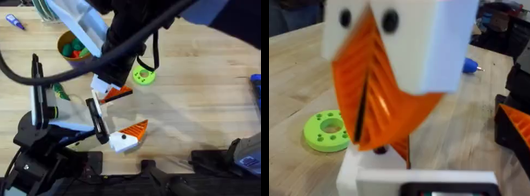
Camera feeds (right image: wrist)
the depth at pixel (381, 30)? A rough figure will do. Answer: 11 centimetres
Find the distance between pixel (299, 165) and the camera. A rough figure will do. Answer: 30 centimetres
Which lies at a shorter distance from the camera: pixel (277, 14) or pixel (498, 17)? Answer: pixel (277, 14)
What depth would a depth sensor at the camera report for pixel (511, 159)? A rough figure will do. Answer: 38 centimetres
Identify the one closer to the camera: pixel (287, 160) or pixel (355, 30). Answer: pixel (355, 30)
